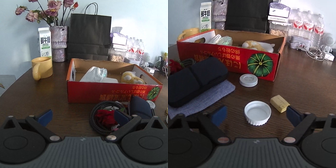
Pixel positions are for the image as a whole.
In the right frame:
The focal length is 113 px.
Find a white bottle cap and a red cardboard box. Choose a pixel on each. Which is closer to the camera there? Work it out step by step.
White bottle cap: pixel (257, 113), depth ≈ 17.3 cm
Red cardboard box: pixel (226, 56), depth ≈ 26.3 cm
Compare the depths: 17.3 < 26.3
Answer: white bottle cap
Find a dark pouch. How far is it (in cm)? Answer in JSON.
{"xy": [193, 79], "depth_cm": 18.2}
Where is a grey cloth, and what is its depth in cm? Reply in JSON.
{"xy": [203, 99], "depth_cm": 18.8}
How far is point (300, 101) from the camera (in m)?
0.22
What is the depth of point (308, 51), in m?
0.51
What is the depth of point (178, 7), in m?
0.76
